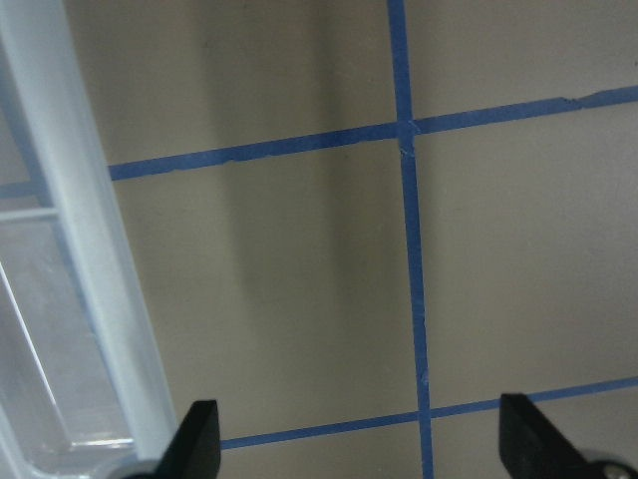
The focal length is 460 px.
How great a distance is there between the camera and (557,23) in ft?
0.919

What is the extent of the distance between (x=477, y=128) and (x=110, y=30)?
0.231m

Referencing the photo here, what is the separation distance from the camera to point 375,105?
0.957ft

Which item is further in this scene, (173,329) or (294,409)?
(294,409)

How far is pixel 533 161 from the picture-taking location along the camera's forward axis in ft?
1.022

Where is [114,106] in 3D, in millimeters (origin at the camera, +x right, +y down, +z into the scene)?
(-126, -81, 283)

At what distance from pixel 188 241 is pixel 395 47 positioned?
7.23 inches

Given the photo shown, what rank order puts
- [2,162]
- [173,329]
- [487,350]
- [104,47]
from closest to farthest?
[104,47]
[2,162]
[173,329]
[487,350]

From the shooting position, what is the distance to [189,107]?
0.286m

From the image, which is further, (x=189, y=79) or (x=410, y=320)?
(x=410, y=320)

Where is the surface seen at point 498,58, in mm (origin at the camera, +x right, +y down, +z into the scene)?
(110, -112, 286)

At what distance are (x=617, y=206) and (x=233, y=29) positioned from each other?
285 millimetres

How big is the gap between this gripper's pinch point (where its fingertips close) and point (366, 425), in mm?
252

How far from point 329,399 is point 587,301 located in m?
0.216

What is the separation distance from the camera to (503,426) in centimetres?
14.1

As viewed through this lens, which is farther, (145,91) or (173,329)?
(173,329)

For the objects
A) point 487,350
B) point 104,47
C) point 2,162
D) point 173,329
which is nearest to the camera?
point 104,47

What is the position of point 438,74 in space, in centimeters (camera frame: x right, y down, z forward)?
(7.2, -10.2, 28.7)

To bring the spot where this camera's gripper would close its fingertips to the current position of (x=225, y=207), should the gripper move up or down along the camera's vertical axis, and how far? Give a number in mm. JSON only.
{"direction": "up", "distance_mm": 79}

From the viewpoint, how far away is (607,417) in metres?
0.404

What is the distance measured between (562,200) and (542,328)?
0.106 m

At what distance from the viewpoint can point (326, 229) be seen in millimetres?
321

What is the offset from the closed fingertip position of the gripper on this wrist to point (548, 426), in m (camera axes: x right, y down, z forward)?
(0.048, -0.008, -0.039)

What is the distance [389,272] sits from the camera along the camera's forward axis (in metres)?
0.337

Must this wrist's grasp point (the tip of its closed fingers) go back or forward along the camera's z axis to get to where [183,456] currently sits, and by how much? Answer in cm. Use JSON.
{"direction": "back", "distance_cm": 4.8}

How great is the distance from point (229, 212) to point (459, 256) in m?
0.166

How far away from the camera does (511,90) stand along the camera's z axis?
29.3 cm
